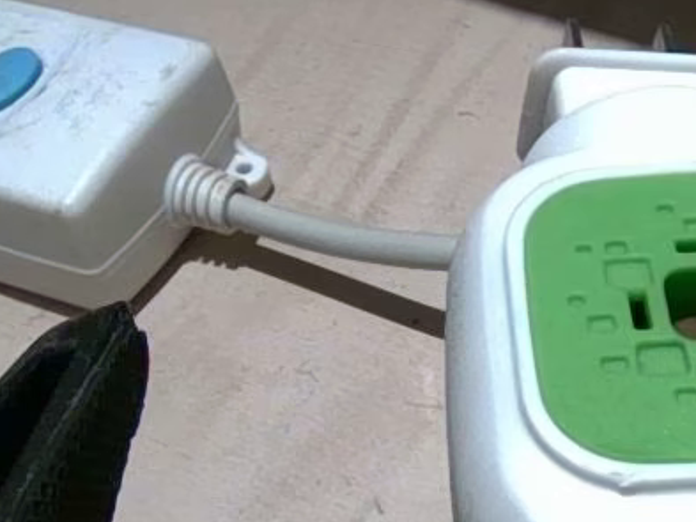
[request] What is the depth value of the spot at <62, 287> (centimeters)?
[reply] 22.7 cm.
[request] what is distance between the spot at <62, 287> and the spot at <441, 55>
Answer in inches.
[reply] 4.2 in.
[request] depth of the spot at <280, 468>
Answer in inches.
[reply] 7.8 in.
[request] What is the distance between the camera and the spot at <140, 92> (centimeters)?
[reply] 23.1 cm.
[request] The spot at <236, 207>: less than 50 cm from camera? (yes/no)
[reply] Yes.
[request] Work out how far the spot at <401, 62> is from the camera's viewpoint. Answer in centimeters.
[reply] 27.9 cm.
